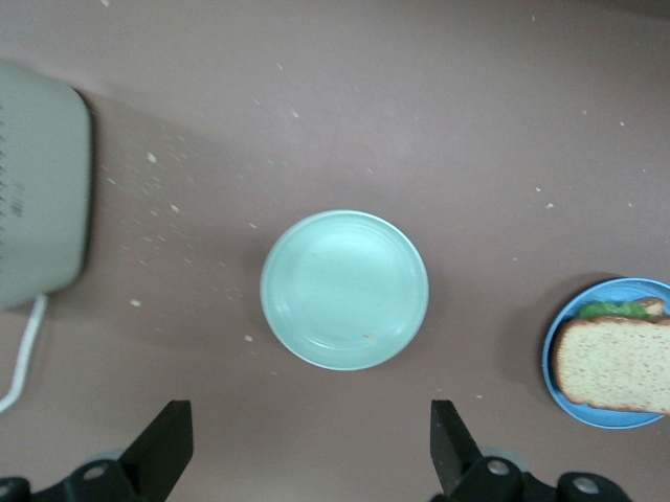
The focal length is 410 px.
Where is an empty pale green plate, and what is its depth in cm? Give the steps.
Position in the image: (343, 290)
Opposite edges: (260, 290), (428, 290)
Span in the image = 428 - 260 = 168 px
Actual span: about 20.4 cm
Depth = focal length * actual span / span in the image = 410 * 20.4 / 168 = 49.8 cm
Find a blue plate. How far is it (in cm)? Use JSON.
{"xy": [602, 416], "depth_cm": 52.2}
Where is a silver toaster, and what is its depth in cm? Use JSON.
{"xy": [37, 199], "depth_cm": 39.8}
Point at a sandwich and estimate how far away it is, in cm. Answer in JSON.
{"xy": [618, 361], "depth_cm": 47.7}
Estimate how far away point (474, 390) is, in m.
0.534
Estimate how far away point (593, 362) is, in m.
0.481
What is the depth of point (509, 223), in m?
0.493
